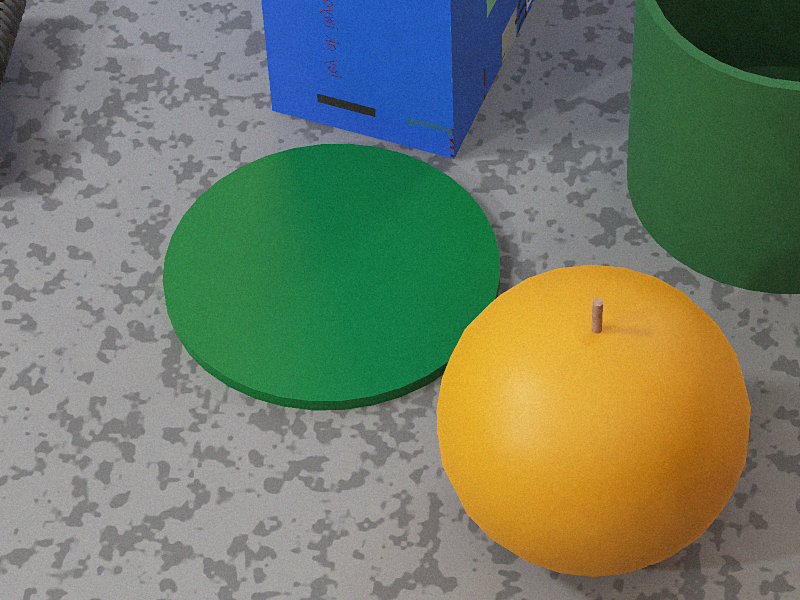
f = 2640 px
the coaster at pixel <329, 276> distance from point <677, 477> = 5.6 in.
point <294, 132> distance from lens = 30.0 in.
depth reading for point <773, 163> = 26.8 in.
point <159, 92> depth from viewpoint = 30.5 in.
